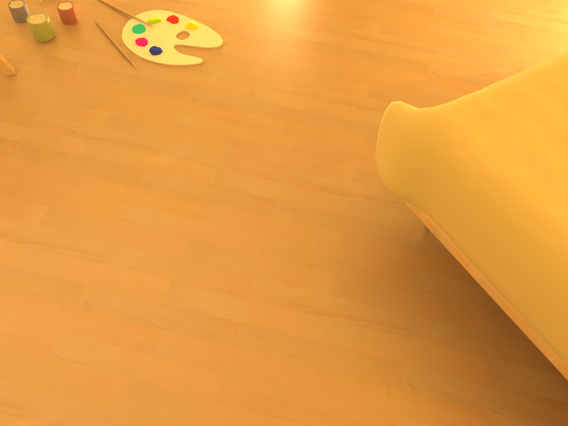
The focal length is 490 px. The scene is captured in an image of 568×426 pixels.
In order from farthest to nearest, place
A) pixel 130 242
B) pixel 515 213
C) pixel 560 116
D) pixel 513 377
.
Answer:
pixel 130 242 > pixel 513 377 > pixel 560 116 > pixel 515 213

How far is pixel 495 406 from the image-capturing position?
113cm

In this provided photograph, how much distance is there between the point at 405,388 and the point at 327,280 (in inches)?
12.5

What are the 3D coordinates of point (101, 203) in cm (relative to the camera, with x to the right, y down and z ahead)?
(-51, -3, 138)

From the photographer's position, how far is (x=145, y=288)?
4.05ft

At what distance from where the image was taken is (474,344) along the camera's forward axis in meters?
1.21

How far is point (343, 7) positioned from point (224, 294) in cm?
137

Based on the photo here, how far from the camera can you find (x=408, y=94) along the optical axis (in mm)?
1739

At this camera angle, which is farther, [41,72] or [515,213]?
[41,72]

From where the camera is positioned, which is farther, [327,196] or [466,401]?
[327,196]

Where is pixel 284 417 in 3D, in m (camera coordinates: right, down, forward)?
(0.00, 0.45, 1.08)

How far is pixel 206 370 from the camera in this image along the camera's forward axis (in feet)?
3.70

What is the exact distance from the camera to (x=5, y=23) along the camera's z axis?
5.94 ft

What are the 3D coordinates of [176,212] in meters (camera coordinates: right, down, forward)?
(-0.30, 0.00, 1.38)

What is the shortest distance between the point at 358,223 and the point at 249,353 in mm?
482

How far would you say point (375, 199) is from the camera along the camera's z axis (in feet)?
4.77

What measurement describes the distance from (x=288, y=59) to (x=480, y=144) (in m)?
0.98

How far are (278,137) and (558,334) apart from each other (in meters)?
0.97

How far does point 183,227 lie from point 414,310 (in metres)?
0.65

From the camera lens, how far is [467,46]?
1929 millimetres

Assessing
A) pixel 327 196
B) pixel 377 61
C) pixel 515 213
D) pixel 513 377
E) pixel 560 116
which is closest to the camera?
pixel 515 213

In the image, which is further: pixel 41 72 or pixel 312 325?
pixel 41 72

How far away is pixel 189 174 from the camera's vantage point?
1458 millimetres
